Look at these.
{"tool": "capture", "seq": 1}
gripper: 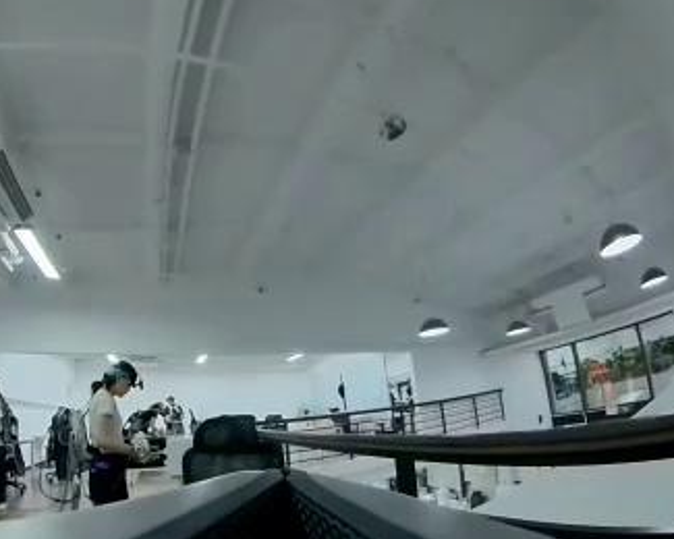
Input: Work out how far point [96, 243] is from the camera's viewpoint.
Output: 3.25m
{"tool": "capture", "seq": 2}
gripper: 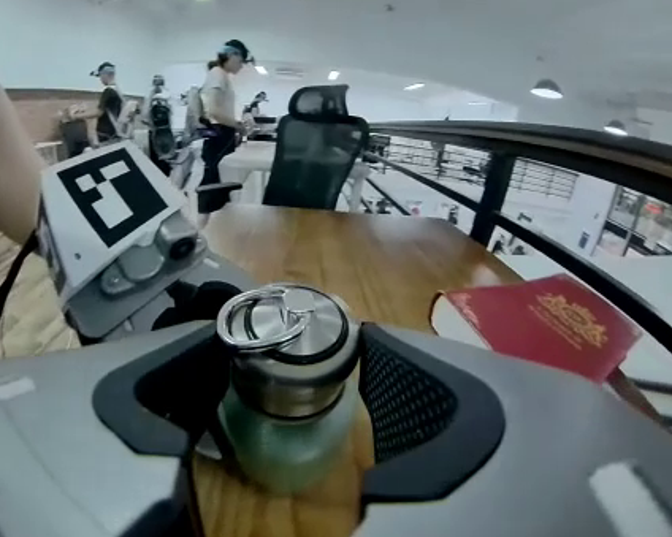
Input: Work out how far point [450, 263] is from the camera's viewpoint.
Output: 0.43m
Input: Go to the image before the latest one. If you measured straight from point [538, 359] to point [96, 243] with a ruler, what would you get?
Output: 8.10m
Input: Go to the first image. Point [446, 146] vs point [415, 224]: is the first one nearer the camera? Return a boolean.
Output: True
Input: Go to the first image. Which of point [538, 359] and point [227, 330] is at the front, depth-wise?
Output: Point [227, 330]
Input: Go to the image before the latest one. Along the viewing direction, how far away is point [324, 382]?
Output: 5.16m
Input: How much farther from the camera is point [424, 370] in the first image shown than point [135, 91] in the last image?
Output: 2.95m
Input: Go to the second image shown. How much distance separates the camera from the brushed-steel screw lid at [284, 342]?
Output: 0.09m
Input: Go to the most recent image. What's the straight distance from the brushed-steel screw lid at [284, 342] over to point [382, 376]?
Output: 0.04m
